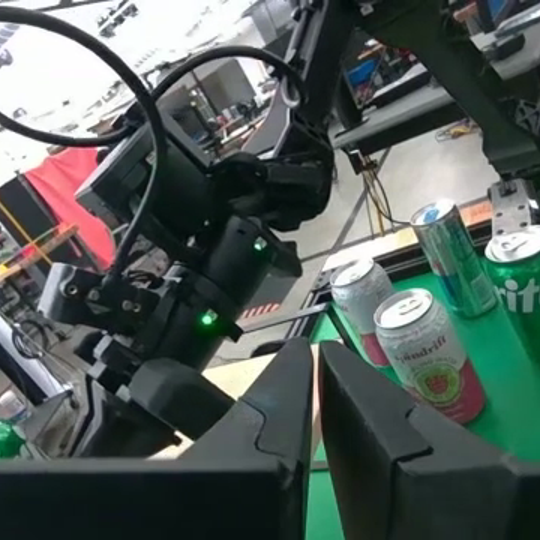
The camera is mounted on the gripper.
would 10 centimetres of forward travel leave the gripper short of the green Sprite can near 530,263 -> yes
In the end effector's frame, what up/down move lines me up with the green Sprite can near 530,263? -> 7.1 centimetres down
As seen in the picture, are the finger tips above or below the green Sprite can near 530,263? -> below
